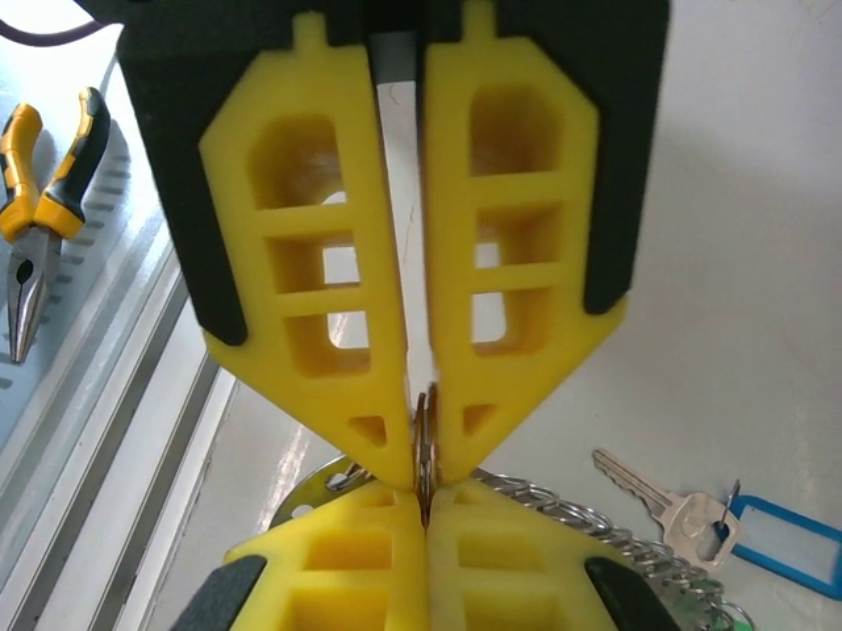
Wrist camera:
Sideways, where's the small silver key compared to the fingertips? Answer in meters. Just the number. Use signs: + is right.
+0.094
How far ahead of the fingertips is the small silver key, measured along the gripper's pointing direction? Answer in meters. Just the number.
0.063
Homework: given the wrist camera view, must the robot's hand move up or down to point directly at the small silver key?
down
